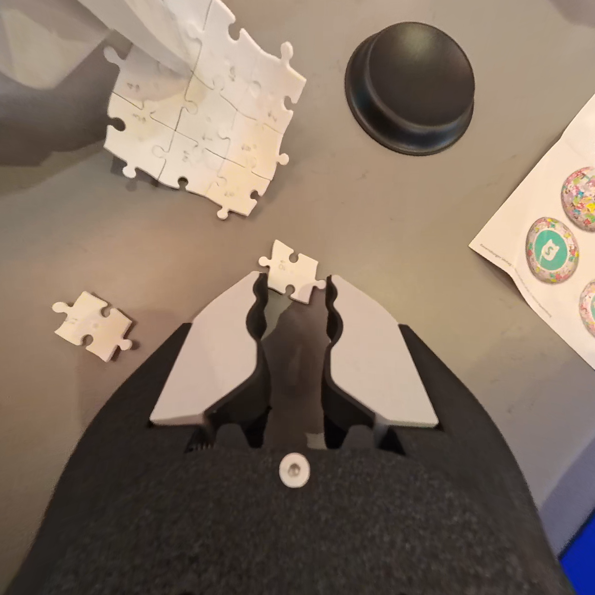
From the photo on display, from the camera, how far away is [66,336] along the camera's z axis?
4.99 inches

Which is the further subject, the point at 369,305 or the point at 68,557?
the point at 369,305

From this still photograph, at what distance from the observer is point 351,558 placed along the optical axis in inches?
1.54

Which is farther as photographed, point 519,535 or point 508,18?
point 508,18

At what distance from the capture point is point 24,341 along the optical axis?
127 millimetres

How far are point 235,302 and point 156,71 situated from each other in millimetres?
118

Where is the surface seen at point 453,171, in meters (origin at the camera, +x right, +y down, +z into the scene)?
(0.105, -0.085, 0.168)

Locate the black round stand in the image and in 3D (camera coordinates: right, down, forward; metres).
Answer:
(409, 86), at (0.069, -0.131, 0.155)

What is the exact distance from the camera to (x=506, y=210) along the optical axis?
169 millimetres

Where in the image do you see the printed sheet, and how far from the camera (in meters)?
(531, 257), 0.166 meters

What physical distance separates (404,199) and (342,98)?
0.256 feet

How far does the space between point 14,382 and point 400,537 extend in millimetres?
179

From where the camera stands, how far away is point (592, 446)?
160mm

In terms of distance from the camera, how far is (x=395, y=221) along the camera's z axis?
160mm

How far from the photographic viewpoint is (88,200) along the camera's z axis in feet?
0.451

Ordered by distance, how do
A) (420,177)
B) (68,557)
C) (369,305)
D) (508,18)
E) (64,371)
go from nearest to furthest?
(68,557) < (369,305) < (64,371) < (420,177) < (508,18)

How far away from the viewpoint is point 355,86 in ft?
0.520

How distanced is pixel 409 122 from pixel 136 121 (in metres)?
0.153

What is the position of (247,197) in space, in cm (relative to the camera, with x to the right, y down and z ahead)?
(-2.9, -5.8, 14.4)
